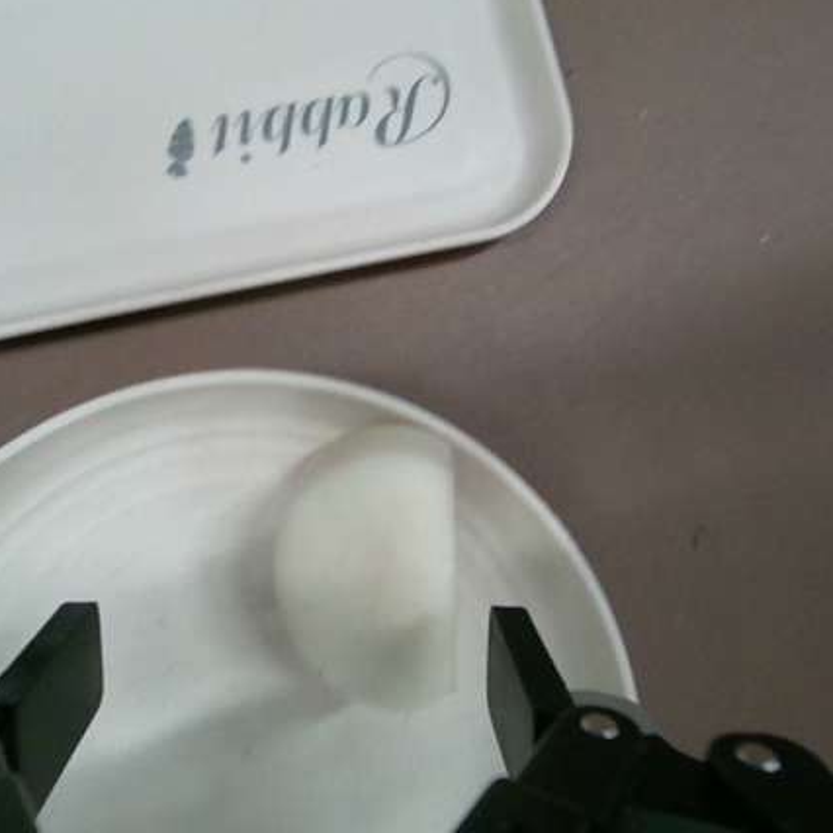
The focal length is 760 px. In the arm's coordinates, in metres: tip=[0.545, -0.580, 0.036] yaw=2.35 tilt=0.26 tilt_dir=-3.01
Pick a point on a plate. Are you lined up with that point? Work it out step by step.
Plate: at (102, 542)
Where the gripper would land: (284, 635)
Offset right in the picture ≈ -0.045 m
Offset up in the picture ≈ 0.023 m
Picture right, in the arm's axes = (cos(yaw), sin(yaw)) = (cos(2.35), sin(2.35)) = (-0.703, 0.711)
Picture up, in the arm's axes = (-sin(yaw), cos(yaw)) = (-0.711, -0.703)
Move = offset right × picture right + offset up × picture up = -0.045 × (-0.703, 0.711) + 0.023 × (-0.711, -0.703) = (0.015, -0.048) m
Goal = tip + move = (0.545, -0.580) + (0.015, -0.048) = (0.560, -0.628) m
Length of the move = √(0.015² + (-0.048)²) = 0.050 m
Lined up (within 0.02 m)? 0.050 ≥ 0.02, so no
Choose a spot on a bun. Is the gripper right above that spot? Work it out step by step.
Bun: at (374, 562)
Where the gripper would land: (284, 635)
Offset right in the picture ≈ 0.021 m
Offset up in the picture ≈ 0.019 m
Picture right, in the arm's axes = (cos(yaw), sin(yaw)) = (cos(2.35), sin(2.35)) = (-0.703, 0.711)
Picture up, in the arm's axes = (-sin(yaw), cos(yaw)) = (-0.711, -0.703)
Move = offset right × picture right + offset up × picture up = 0.021 × (-0.703, 0.711) + 0.019 × (-0.711, -0.703) = (-0.028, 0.002) m
Goal = tip + move = (0.545, -0.580) + (-0.028, 0.002) = (0.517, -0.578) m
Length of the move = √((-0.028)² + 0.002²) = 0.028 m
Lined up (within 0.02 m)? 0.028 ≥ 0.02, so no
